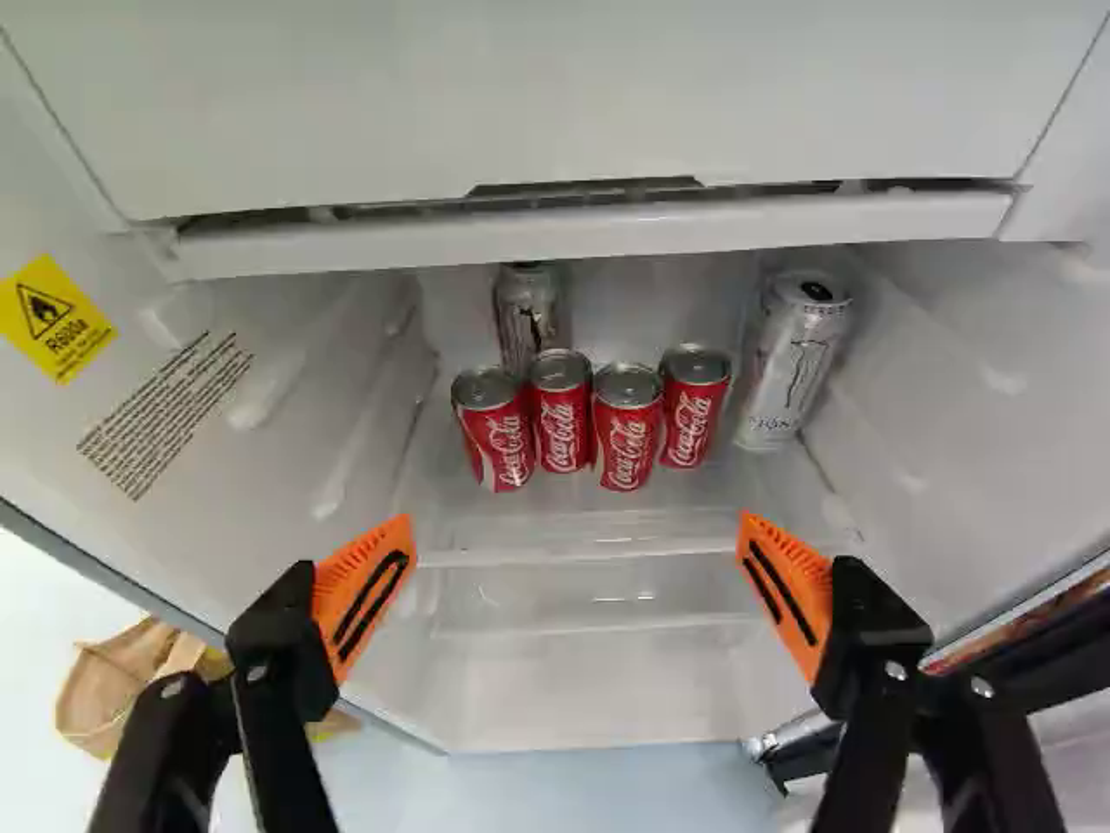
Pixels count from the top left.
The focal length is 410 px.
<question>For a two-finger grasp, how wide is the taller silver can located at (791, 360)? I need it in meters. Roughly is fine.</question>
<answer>0.05</answer>
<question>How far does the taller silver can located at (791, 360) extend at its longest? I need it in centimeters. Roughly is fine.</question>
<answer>15</answer>
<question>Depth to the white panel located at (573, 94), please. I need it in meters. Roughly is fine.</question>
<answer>0.12</answer>
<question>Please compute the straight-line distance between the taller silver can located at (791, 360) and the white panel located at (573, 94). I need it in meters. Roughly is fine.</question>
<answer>0.25</answer>
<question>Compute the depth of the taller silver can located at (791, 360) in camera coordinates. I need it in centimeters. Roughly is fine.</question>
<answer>31</answer>
